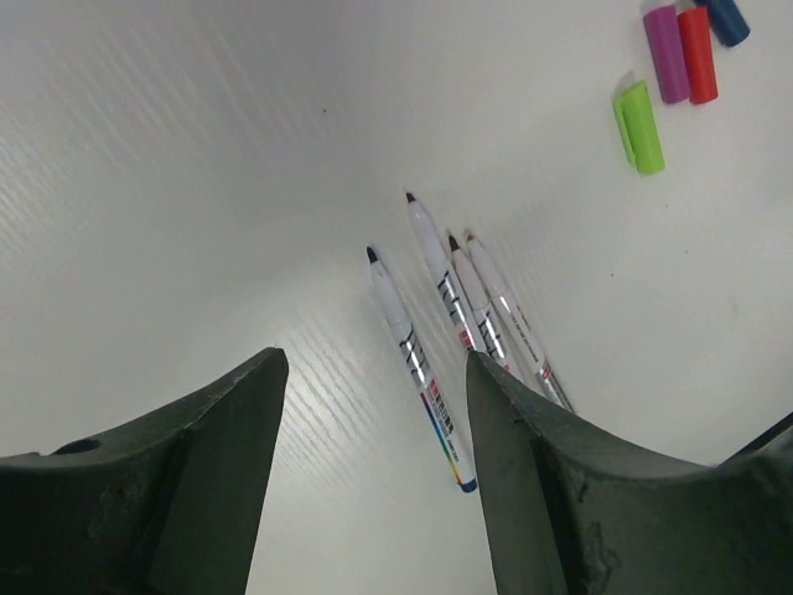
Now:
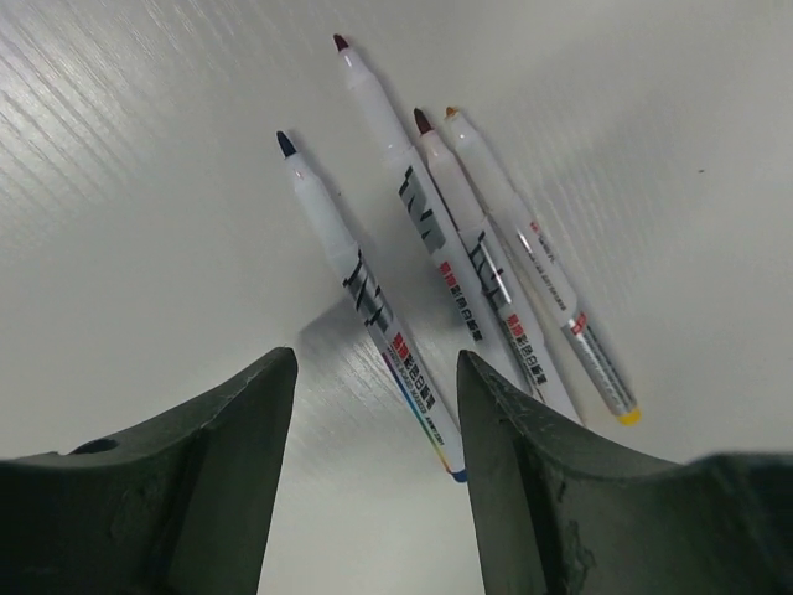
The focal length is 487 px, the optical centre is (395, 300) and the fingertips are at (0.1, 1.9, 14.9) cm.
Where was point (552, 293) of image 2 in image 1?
[529, 350]
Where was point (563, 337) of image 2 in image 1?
[536, 382]
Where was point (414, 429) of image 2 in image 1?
[436, 449]
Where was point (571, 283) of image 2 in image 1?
[540, 345]
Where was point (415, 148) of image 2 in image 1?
[449, 259]
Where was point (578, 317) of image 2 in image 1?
[545, 367]
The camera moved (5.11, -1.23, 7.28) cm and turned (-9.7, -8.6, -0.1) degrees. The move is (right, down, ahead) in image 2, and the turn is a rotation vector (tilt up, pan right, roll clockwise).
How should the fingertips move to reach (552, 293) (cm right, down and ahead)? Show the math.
Same point in image 1: (529, 350)
Lens distortion: small
Without the rotation = (529, 350) rotated by (9.7, 8.6, 0.1) degrees = (611, 268)
Shift in x = 611 − 552 = 59 px
Pixels from centre = 611 − 395 = 216 px
Depth = (focal length × move right − pixels from centre × move ahead) / shift = (487 × 5.11 − 216 × 7.28) / 59 = (2488.57 − 1572.48) / 59 = 916.09 / 59 = 15.5 cm
Right of the camera = (x − centre x) × depth / focal length = (552 − 395) × 15.5 / 487 = 5.0 cm
Down from the camera = (y − centre y) × depth / focal length = (293 − 300) × 15.5 / 487 = -0.2 cm
From the fingertips = (right, down, depth) − fingertips = (5.0, -0.2, 15.5) − (0.1, 1.9, 14.9) = (4.9, -2.1, 0.6) cm
If I closed now, would that point be between the fingertips? no
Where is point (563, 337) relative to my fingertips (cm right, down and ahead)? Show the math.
Same point in image 1: (536, 382)
Lens distortion: small
Without the rotation = (536, 382) rotated by (9.7, 8.6, 0.1) degrees = (617, 301)
Shift in x = 617 − 563 = 54 px
Pixels from centre = 617 − 395 = 222 px
Depth = (focal length × move right − pixels from centre × move ahead) / shift = (487 × 5.11 − 222 × 7.28) / 54 = (2488.57 − 1616.16) / 54 = 872.41 / 54 = 16.2 cm
Right of the camera = (x − centre x) × depth / focal length = (563 − 395) × 16.2 / 487 = 5.6 cm
Down from the camera = (y − centre y) × depth / focal length = (337 − 300) × 16.2 / 487 = 1.2 cm
From the fingertips = (right, down, depth) − fingertips = (5.6, 1.2, 16.2) − (0.1, 1.9, 14.9) = (5.5, -0.7, 1.3) cm
If I closed now, would that point be between the fingertips? no
